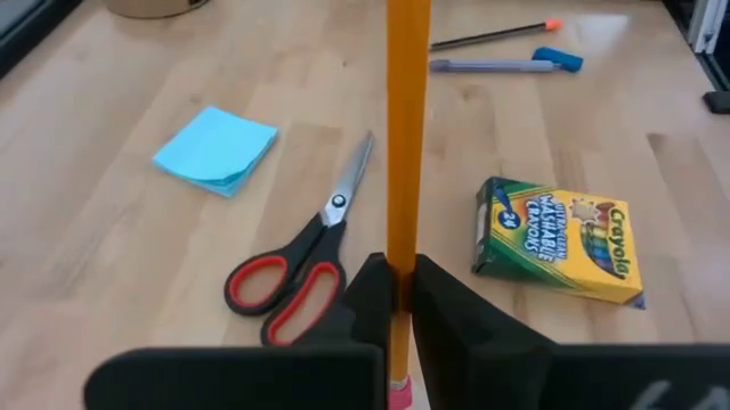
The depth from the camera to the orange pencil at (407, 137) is 7.8 centimetres.
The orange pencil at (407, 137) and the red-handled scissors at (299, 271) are 19.5 centimetres apart.
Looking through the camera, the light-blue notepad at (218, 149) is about 31.1 centimetres away.
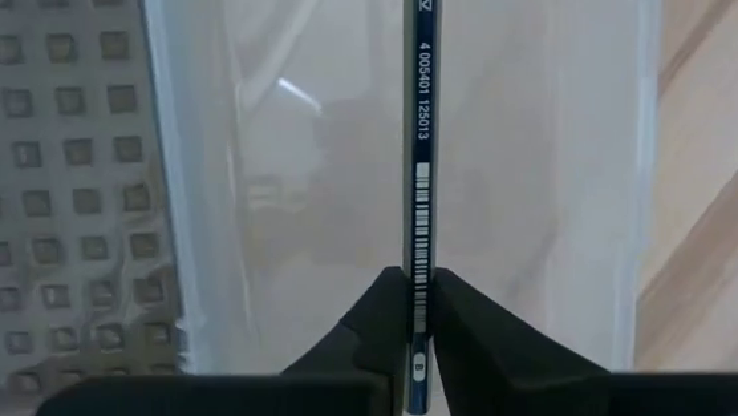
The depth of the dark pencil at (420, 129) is 8.6 centimetres.
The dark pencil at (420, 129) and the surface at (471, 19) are 7.8 centimetres apart.
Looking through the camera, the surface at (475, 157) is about 15.1 centimetres away.
